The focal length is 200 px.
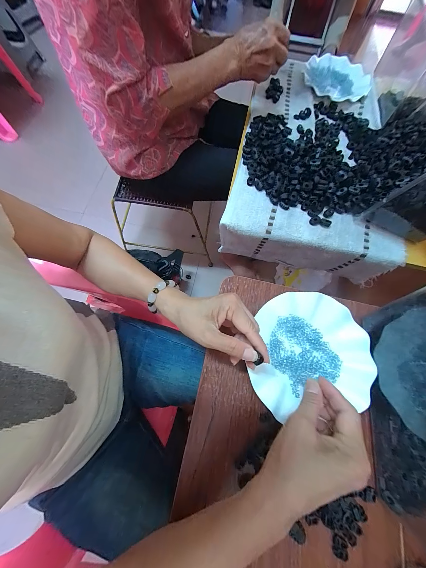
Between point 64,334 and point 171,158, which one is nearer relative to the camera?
point 64,334

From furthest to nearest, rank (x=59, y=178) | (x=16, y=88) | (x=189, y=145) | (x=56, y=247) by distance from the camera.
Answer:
(x=59, y=178) → (x=16, y=88) → (x=189, y=145) → (x=56, y=247)

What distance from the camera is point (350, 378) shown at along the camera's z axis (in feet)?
0.924

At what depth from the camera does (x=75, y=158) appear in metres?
1.377

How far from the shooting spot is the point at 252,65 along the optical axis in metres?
0.393

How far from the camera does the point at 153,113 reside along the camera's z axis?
40.0 cm

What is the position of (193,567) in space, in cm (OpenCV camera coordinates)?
(-1.7, 24.4, 16.6)

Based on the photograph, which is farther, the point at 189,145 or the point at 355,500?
the point at 189,145

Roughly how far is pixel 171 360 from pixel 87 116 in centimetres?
59.0

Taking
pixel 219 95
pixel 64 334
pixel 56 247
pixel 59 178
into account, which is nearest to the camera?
pixel 64 334

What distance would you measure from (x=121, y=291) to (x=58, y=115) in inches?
62.15

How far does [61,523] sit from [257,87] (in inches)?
38.03

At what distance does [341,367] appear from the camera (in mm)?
290

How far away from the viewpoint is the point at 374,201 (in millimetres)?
392

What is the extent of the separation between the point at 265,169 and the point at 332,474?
483 mm

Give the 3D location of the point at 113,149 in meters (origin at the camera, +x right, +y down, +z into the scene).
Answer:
(-0.244, -0.330, 0.509)

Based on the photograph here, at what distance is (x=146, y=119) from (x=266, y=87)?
34.0 centimetres

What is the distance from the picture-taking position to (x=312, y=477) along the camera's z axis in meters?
0.167

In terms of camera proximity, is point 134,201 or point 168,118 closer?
point 168,118

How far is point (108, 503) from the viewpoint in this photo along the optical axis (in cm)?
32.3

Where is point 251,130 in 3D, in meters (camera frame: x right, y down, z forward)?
(0.090, -0.357, 0.475)

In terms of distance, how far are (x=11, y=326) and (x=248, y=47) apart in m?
0.566

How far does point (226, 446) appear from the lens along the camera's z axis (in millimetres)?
261
